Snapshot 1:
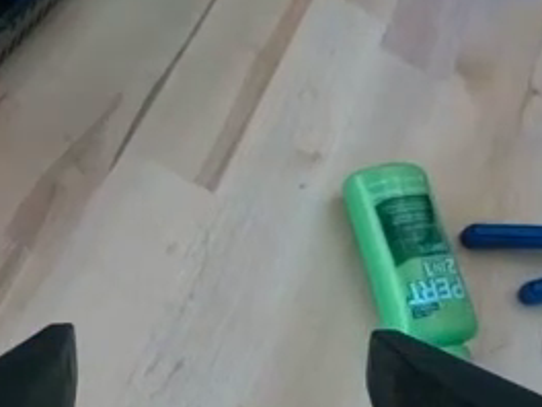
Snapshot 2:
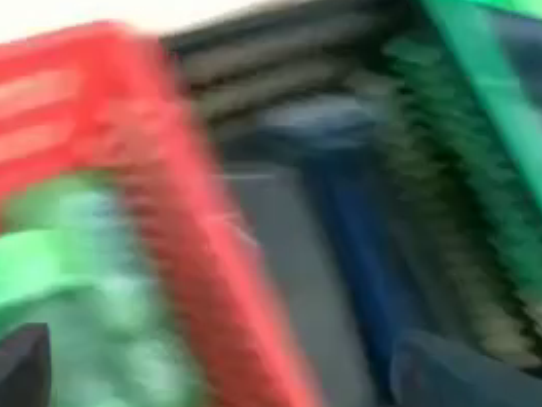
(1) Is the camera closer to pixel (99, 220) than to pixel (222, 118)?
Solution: yes
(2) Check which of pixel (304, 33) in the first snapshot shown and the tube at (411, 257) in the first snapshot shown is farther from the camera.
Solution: pixel (304, 33) in the first snapshot shown
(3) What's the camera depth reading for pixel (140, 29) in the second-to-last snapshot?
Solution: 346 mm
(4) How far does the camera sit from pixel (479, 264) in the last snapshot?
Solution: 286 mm
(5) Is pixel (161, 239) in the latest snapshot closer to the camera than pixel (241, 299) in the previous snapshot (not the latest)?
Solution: yes
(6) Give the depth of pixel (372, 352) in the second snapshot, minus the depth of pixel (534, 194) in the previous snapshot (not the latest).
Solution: -110 mm
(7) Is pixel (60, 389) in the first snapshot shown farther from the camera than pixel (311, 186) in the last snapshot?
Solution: no
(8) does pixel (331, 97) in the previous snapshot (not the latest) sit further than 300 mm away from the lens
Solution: yes
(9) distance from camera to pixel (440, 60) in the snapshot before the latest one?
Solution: 415 mm
